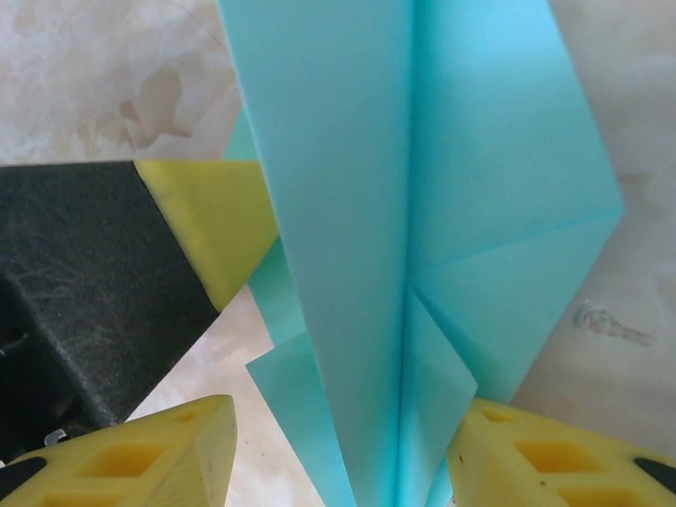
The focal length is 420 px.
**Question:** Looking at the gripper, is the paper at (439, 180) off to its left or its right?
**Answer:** Right

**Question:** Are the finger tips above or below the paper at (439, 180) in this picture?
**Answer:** Below

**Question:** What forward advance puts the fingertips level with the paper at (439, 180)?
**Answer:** 2.3 centimetres

